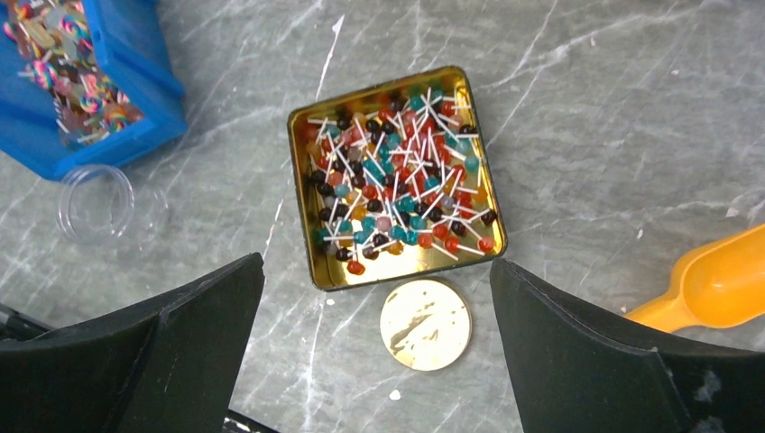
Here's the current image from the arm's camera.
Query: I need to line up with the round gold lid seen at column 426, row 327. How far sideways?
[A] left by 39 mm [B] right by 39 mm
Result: B
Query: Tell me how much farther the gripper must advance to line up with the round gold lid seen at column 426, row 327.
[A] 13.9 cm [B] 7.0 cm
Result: B
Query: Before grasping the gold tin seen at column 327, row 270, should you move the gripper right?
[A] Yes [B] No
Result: B
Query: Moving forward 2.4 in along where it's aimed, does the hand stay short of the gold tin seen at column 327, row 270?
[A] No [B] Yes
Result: B
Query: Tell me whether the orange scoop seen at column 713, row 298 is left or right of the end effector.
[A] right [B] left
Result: A
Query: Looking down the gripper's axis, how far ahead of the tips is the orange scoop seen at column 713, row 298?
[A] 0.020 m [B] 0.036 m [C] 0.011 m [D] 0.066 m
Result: D
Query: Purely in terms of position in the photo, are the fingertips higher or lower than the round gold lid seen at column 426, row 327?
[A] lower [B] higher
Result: B
